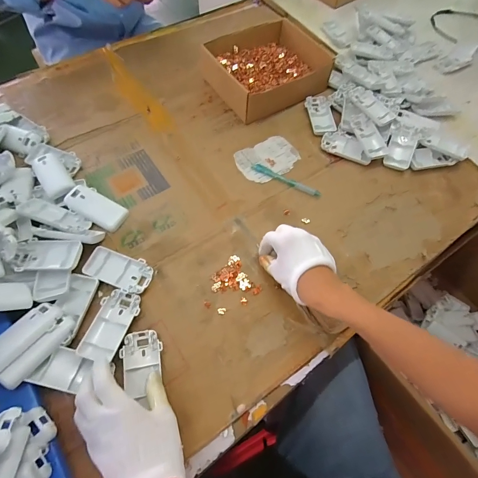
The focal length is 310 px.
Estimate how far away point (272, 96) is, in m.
0.608
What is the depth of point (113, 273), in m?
0.439
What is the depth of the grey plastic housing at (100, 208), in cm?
48.6
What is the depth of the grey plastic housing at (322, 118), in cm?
61.6
